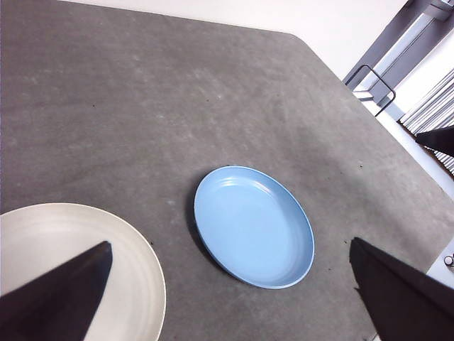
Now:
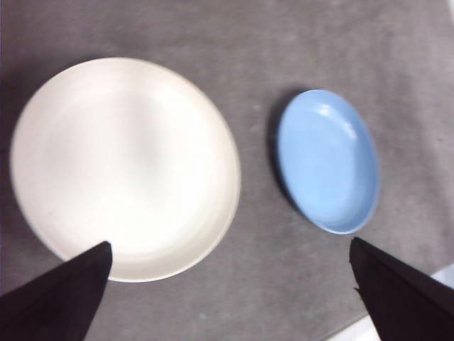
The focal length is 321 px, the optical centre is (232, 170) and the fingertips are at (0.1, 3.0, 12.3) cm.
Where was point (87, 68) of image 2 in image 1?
out of view
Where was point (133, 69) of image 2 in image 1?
[39, 213]
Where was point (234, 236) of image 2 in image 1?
[179, 332]
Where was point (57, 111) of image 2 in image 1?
out of view
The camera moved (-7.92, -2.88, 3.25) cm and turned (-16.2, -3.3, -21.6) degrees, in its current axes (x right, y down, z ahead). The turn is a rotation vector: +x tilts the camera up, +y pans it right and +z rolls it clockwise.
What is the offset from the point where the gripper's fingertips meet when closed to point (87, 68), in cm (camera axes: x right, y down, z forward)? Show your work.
Match in image 1: out of view, so can't triangulate
Depth by eye ≈ 28.1 cm
Right of the camera = (x − centre x) × depth ÷ focal length = (87 − 232) × 28.1 ÷ 321 = -12.7 cm
Down from the camera = (y − centre y) × depth ÷ focal length = (68 − 170) × 28.1 ÷ 321 = -8.9 cm
Offset = (right, down, depth) − fingertips = (-12.7, -8.9, 28.1) − (0.1, 3.0, 12.3) = (-12.8, -11.9, 15.8) cm
If I closed now, would that point be between the fingertips? no
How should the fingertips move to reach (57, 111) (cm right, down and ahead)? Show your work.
Match in image 1: out of view, so can't triangulate
Depth by eye ≈ 27.3 cm
Right of the camera = (x − centre x) × depth ÷ focal length = (57 − 232) × 27.3 ÷ 321 = -14.9 cm
Down from the camera = (y − centre y) × depth ÷ focal length = (111 − 170) × 27.3 ÷ 321 = -5.0 cm
Offset = (right, down, depth) − fingertips = (-14.9, -5.0, 27.3) − (0.1, 3.0, 12.3) = (-15.0, -8.0, 15.0) cm
If I closed now, would that point be between the fingertips? no
